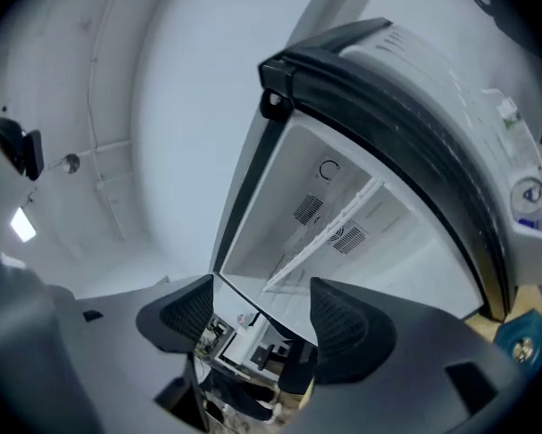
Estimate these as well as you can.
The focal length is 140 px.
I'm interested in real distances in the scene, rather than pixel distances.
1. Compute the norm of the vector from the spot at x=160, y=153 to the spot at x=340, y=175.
About 47.6in.
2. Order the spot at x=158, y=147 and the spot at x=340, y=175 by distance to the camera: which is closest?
The spot at x=340, y=175.
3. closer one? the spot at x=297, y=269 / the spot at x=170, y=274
The spot at x=297, y=269.
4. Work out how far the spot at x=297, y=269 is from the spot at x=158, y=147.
About 48.8in.
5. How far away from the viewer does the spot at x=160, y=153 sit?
About 33.2in.
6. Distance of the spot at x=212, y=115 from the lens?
About 21.3in.
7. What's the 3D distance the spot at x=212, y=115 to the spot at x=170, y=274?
About 90.5in.
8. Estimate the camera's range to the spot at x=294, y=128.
About 4.7in.
